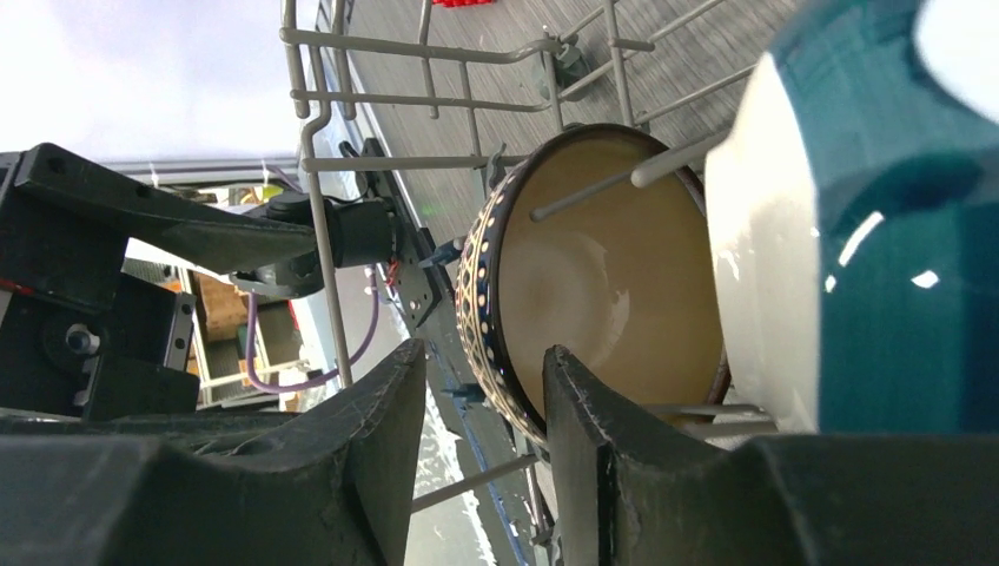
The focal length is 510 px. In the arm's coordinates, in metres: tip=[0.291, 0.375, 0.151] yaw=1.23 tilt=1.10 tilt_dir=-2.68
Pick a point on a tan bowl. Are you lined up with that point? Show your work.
Tan bowl: pixel (591, 282)
Where the gripper would land, going straight down: (613, 321)
Error right in the picture ≈ -0.007 m
Error up in the picture ≈ 0.013 m
Picture right, in the arm's axes = (cos(yaw), sin(yaw)) = (cos(1.23), sin(1.23)) = (0.334, 0.942)
Picture up, in the arm's axes = (-sin(yaw), cos(yaw)) = (-0.942, 0.334)
Move = error right × picture right + error up × picture up = -0.007 × (0.334, 0.942) + 0.013 × (-0.942, 0.334) = (-0.015, -0.002) m
Goal = tip + move = (0.291, 0.375) + (-0.015, -0.002) = (0.276, 0.373) m
Distance to move = √((-0.015)² + (-0.002)²) = 0.015 m
Lined up (within 0.02 m)? 0.015 < 0.02, so yes
